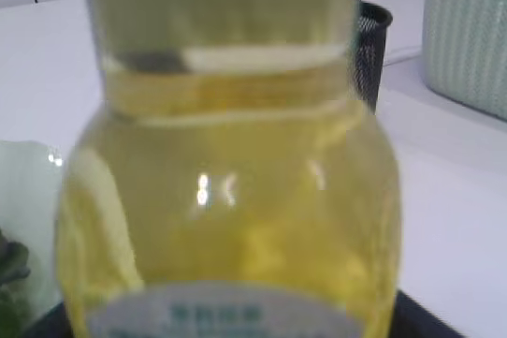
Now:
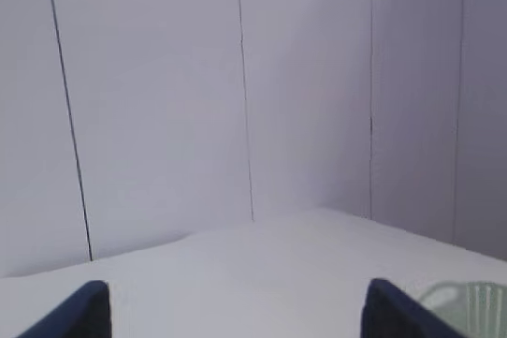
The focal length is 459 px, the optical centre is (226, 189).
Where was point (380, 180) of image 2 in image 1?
out of view
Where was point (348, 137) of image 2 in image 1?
out of view
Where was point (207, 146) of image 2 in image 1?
out of view
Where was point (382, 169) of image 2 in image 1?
out of view
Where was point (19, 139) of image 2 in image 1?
out of view
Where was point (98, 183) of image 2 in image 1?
out of view
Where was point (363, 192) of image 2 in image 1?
out of view
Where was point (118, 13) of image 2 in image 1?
out of view
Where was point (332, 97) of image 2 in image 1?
out of view
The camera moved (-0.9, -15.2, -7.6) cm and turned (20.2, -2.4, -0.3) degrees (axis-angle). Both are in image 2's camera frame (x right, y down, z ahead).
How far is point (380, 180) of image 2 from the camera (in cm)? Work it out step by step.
Same point in image 1: out of view, so can't triangulate
Estimated depth ≈ 118.4 cm
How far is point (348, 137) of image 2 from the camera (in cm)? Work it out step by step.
Same point in image 1: out of view, so can't triangulate
Estimated depth ≈ 110.9 cm
